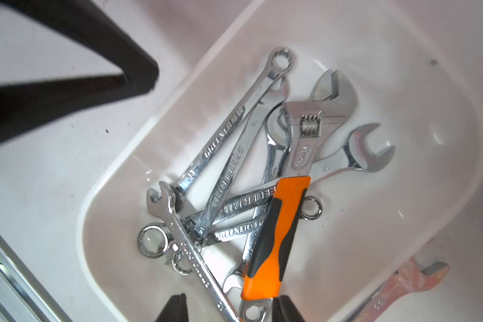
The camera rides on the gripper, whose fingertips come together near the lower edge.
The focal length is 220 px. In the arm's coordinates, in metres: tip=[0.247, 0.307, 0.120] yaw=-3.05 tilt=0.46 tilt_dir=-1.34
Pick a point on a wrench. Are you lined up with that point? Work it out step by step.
Wrench: pixel (161, 202)
Spot straight below the gripper: (243, 242)
Offset right in the picture: about -0.075 m
Offset up in the picture: about 0.035 m
Picture right, in the arm's axes = (cos(yaw), sin(yaw)) = (cos(-3.05), sin(-3.05)) = (-0.996, -0.091)
Picture up, in the arm's axes = (-sin(yaw), cos(yaw)) = (0.091, -0.996)
Move = offset right * picture right + offset up * picture up = -0.075 * (-0.996, -0.091) + 0.035 * (0.091, -0.996) = (0.078, -0.028) m
Target = tip + move = (0.247, 0.307) + (0.078, -0.028) = (0.325, 0.279) m
Distance to move = sqrt(0.078^2 + (-0.028)^2) = 0.083 m
Lined up (within 0.02 m)? 0.083 >= 0.02, so no
